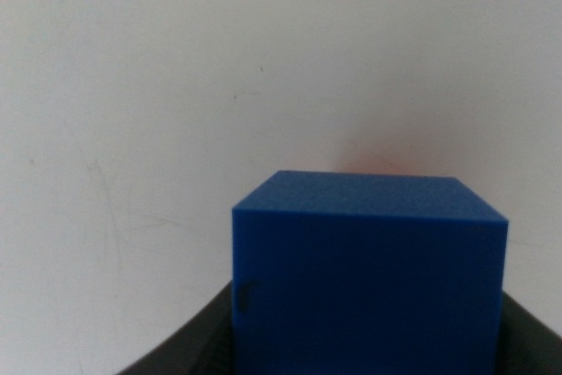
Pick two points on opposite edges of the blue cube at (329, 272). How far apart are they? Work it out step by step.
Actual size ~ 5.4 cm
Opposite edges: (233, 272), (503, 272)
Apparent size = 503 - 233 = 270 px
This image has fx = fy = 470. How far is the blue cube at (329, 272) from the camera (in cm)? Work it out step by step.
Depth = focal length * actual size / apparent size = 470 * 5.4 / 270 = 9.4 cm
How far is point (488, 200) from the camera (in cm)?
22.7
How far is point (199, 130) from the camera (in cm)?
23.1
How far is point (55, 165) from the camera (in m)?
0.233
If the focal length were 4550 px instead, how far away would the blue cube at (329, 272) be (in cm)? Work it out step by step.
Depth = focal length * actual size / apparent size = 4550 * 5.4 / 270 = 91.0 cm
